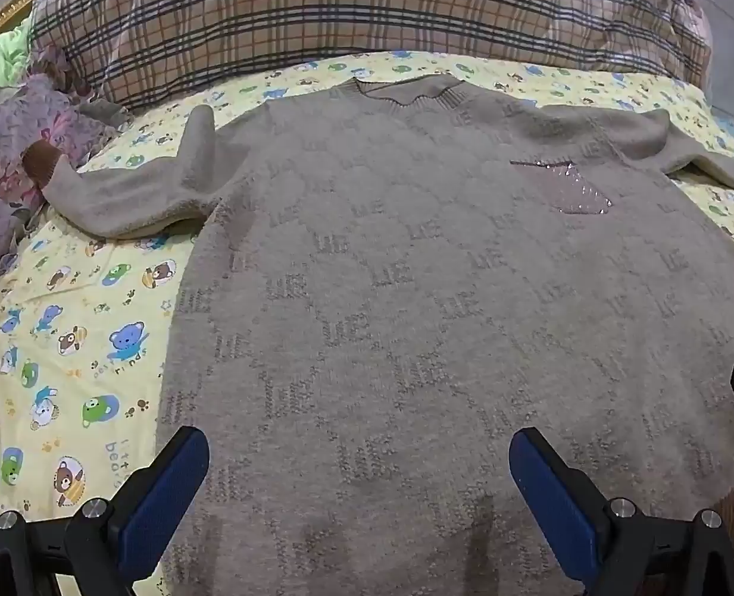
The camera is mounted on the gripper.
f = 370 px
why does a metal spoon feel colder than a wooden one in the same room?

metal conducts heat away from your hand faster than wood does.

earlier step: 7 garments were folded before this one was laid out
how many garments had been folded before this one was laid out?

7 garments

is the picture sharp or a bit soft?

a bit soft

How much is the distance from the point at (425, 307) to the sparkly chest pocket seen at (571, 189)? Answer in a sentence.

The direct distance between the point at (425, 307) and the sparkly chest pocket seen at (571, 189) works out to 188 millimetres.

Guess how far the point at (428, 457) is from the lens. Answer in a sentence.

The z-distance from the camera to the point at (428, 457) is 156 millimetres.

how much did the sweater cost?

can't tell from a photo

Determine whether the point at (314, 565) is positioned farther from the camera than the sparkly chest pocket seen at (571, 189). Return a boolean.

false

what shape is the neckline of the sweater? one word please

round

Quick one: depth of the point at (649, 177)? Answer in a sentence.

The image puts the point at (649, 177) at a depth of 291 millimetres.

